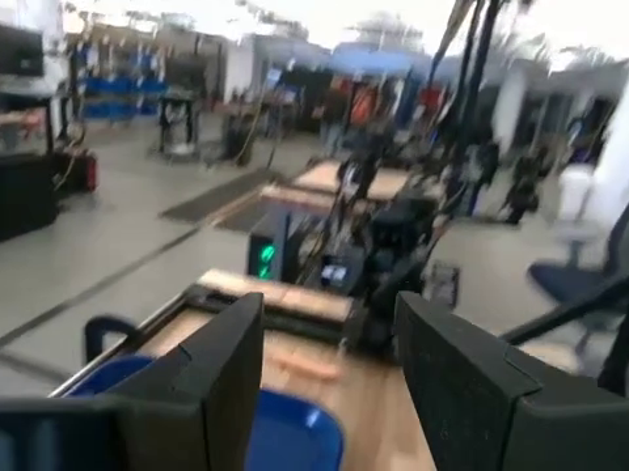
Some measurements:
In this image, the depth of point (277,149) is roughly 5262mm.
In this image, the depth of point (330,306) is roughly 900mm.
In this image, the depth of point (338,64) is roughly 4808mm.
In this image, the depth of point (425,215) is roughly 623mm.
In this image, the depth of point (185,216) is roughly 4195mm.
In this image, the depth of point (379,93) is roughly 4295mm.
